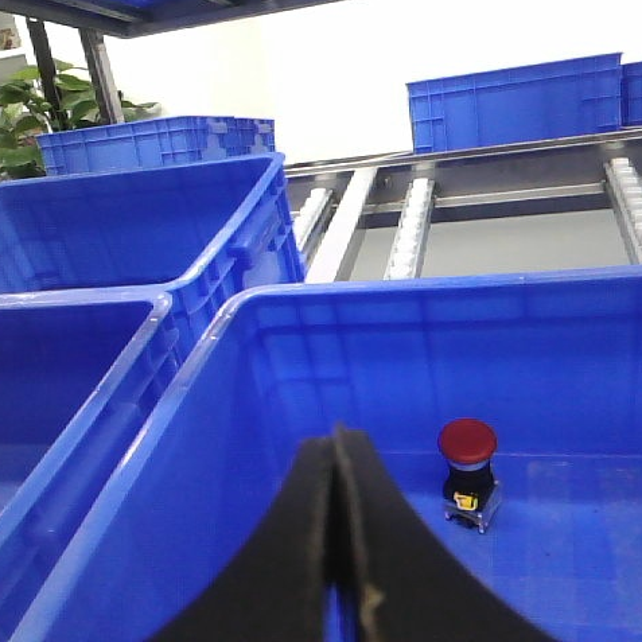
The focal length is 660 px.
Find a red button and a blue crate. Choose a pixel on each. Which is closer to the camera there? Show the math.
Red button: pixel (467, 439), depth ~ 43.9 cm
Blue crate: pixel (560, 97), depth ~ 130.0 cm
Depths: 43.9 < 130.0
Closer to the camera: red button
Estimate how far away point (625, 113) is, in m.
1.511
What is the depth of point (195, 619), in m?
0.065
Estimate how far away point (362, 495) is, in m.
0.091
